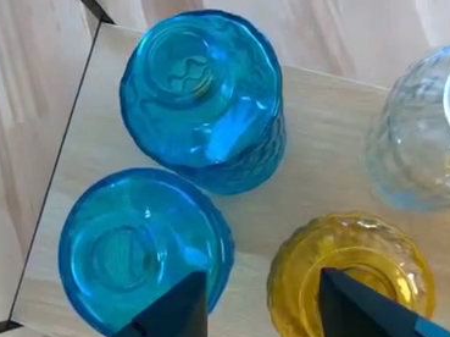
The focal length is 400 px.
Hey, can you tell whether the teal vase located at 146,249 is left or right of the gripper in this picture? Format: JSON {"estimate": "left"}
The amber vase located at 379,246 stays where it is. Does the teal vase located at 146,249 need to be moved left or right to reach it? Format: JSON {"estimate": "right"}
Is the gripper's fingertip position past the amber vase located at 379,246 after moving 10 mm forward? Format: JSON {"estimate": false}
